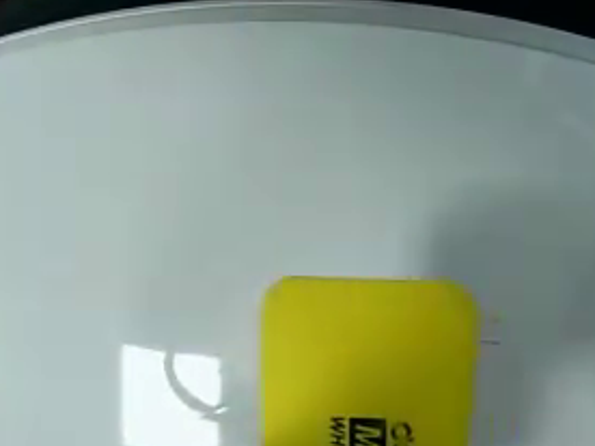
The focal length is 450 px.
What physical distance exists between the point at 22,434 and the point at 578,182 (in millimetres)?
343

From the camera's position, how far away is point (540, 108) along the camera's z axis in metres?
0.193

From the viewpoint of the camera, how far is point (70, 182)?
0.237 meters

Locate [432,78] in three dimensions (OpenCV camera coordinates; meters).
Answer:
(0.062, -0.071, 0.205)

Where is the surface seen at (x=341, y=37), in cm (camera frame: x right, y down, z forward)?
(2.0, -9.5, 21.7)

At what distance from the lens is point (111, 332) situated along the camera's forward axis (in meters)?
0.219

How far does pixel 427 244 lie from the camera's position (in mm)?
195

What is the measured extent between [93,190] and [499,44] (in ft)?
0.735

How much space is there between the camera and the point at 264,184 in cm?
21.3

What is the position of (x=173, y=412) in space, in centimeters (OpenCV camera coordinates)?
(-6.4, 9.1, 20.6)

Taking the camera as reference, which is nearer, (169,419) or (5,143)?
(169,419)

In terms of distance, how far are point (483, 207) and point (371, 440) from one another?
5.47 inches

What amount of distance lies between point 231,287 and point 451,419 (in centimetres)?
14.2

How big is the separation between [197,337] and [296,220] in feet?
0.238

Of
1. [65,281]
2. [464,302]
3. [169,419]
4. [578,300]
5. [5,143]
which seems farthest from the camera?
[5,143]

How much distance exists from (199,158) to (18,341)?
0.512ft

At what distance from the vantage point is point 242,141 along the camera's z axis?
219 mm

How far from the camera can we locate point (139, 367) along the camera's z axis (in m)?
0.213

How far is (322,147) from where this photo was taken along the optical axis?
8.28 inches

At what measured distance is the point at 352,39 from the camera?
21.6cm

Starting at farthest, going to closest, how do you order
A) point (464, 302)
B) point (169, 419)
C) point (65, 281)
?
point (65, 281)
point (169, 419)
point (464, 302)

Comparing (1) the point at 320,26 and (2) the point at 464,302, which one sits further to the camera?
(1) the point at 320,26

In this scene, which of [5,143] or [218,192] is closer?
[218,192]
